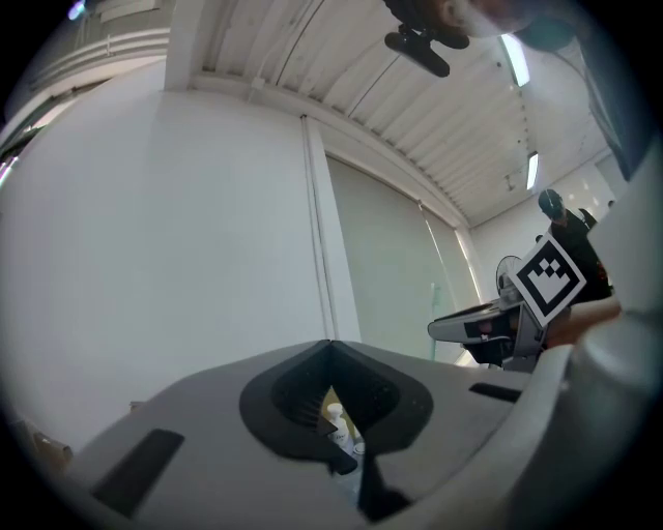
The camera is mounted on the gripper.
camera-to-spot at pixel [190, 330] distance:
28.9 cm
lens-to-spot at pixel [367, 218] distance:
120.3 cm
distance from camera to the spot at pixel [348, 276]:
57.4 cm
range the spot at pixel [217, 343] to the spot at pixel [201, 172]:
59.1 cm
